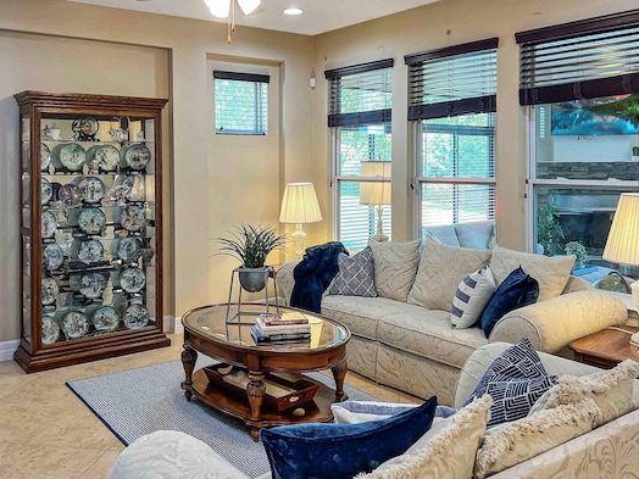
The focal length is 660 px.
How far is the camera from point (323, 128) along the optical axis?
6.41m

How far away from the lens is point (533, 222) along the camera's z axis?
15.2 feet

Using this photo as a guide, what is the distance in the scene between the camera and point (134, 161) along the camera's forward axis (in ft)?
17.2

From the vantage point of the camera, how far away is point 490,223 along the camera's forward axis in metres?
4.95

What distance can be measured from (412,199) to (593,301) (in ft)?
6.75

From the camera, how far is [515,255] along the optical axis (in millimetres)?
4192

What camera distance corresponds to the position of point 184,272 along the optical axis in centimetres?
577

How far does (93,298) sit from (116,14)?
7.51ft

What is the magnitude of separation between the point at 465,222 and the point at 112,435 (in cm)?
302

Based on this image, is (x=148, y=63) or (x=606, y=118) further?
(x=148, y=63)

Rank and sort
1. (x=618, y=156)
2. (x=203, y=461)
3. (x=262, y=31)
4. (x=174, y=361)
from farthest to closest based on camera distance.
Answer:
(x=262, y=31) → (x=174, y=361) → (x=618, y=156) → (x=203, y=461)

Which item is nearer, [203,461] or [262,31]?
[203,461]

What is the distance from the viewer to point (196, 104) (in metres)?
5.72

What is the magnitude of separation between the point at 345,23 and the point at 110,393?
3.67 metres

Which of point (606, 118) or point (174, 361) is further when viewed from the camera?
point (174, 361)

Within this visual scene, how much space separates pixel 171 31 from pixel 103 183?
1.46 m

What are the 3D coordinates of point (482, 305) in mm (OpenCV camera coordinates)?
(976, 395, 3975)

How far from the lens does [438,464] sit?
1.48 meters

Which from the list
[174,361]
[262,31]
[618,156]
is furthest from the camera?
[262,31]

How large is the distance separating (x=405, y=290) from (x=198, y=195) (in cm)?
211

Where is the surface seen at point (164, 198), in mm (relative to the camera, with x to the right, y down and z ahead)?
(-1356, -362, 5685)

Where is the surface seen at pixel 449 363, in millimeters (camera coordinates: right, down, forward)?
(770, 738, 3922)

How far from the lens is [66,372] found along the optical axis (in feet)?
15.4
